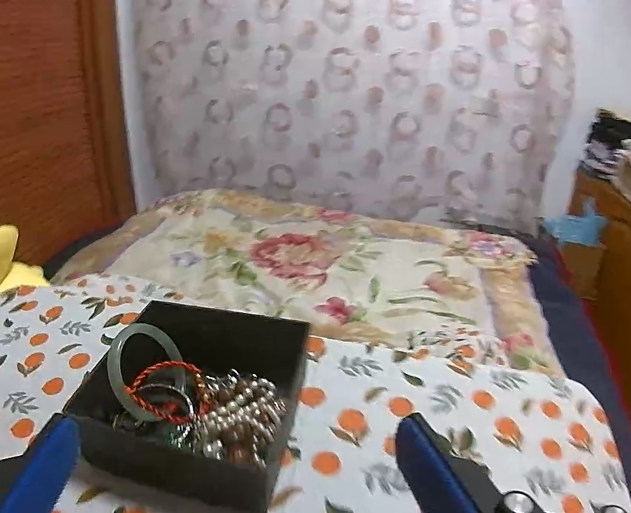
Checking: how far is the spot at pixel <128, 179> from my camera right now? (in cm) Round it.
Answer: 206
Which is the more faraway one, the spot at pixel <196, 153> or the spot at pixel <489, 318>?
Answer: spot at pixel <196, 153>
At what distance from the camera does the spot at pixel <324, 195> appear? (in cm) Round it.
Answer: 214
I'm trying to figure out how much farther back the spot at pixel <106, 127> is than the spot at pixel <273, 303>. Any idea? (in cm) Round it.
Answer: 26
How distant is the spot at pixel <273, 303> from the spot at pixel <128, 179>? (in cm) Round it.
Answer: 159
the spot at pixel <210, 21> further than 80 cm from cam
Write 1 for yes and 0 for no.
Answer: 1
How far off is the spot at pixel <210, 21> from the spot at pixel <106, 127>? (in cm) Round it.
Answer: 106
